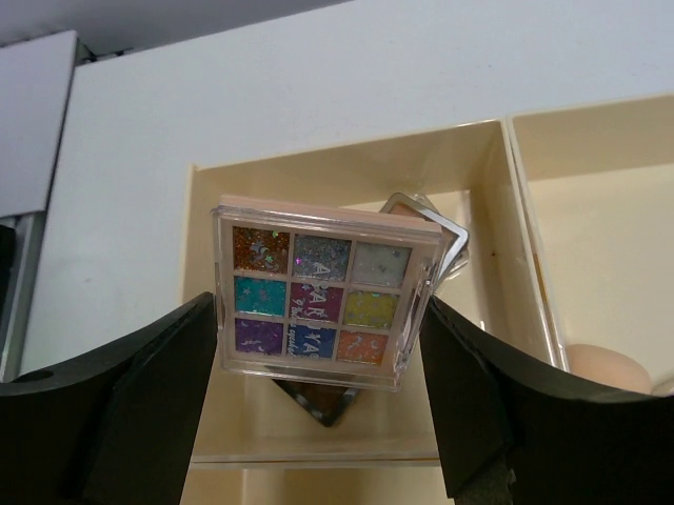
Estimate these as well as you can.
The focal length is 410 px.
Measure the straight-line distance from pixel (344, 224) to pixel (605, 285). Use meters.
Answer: 0.181m.
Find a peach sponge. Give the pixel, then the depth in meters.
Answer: (606, 369), 0.181m
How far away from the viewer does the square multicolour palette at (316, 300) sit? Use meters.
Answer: 0.137m.
